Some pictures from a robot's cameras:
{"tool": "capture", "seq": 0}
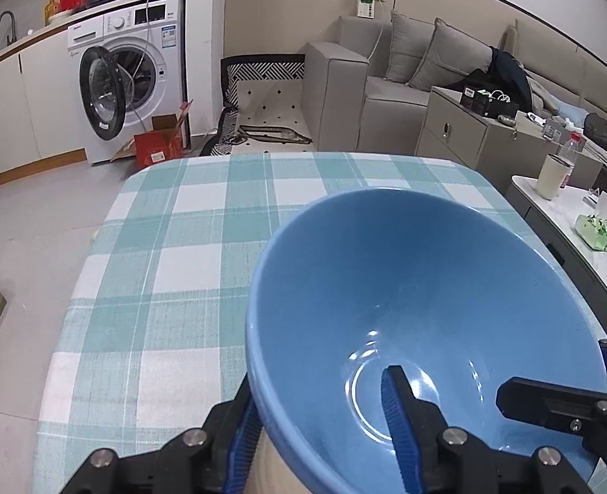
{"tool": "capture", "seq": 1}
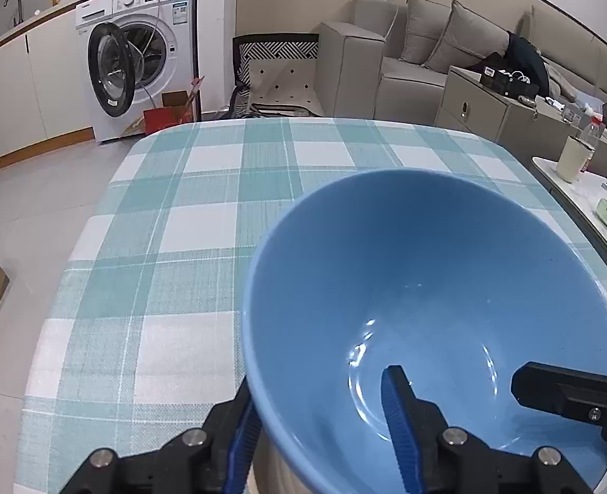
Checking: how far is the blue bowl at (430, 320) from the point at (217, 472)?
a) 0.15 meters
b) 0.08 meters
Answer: a)
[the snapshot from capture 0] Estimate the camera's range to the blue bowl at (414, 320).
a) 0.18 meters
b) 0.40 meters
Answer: a)
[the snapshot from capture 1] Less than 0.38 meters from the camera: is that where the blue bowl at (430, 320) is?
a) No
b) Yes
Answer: b)
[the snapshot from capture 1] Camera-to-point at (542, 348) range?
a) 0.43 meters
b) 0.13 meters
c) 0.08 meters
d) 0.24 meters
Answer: b)
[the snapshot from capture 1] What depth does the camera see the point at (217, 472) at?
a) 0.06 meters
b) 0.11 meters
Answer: a)
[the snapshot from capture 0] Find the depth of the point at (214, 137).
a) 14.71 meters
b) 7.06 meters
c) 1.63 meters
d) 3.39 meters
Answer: c)
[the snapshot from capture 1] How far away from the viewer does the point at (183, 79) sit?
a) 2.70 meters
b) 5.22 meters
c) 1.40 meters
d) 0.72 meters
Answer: c)
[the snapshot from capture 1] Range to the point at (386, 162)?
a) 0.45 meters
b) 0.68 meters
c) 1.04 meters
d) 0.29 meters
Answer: a)
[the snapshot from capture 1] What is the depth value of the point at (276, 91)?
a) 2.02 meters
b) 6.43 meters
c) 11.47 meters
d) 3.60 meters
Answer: a)
